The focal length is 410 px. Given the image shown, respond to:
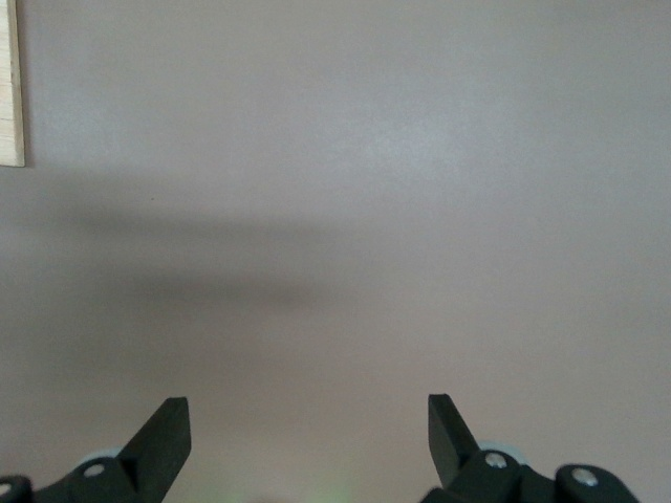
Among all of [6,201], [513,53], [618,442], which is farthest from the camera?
[618,442]

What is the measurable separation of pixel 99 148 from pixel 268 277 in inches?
12.08

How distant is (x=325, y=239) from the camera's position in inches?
23.67

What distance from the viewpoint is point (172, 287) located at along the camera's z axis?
0.616 m

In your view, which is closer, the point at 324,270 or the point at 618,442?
the point at 324,270

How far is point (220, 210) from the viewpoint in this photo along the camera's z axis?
0.595 metres

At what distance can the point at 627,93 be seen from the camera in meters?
0.559

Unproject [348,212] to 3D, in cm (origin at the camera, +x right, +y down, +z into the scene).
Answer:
(1.5, -6.0, 59.4)

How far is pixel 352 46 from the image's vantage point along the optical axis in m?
0.552

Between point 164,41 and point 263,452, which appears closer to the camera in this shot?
point 164,41

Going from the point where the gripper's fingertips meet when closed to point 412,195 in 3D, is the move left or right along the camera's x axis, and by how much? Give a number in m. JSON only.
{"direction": "right", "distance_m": 0.119}

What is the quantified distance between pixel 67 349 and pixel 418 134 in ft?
2.073

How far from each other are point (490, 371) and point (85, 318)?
638 millimetres

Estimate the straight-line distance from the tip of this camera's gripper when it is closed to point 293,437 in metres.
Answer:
0.554

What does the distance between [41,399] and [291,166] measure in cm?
55.4

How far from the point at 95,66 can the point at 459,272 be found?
59.8 centimetres

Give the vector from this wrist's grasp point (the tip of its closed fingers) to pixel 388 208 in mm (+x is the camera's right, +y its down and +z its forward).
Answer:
(84, -126, 428)

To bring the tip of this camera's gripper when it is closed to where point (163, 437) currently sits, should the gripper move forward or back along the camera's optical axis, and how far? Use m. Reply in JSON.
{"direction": "back", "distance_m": 0.037}

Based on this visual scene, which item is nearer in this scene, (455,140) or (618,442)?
(455,140)

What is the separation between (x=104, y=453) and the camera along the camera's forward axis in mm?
668

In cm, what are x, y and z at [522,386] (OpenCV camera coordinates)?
(29.3, 21.1, 64.0)

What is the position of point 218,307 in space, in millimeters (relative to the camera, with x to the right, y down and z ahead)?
(-183, 83, 621)

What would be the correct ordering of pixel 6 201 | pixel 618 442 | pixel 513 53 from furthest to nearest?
pixel 618 442, pixel 6 201, pixel 513 53

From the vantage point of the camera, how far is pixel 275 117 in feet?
1.873

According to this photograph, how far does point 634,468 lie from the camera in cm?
66.4

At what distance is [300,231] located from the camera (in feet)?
1.966

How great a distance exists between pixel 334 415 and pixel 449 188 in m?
0.398
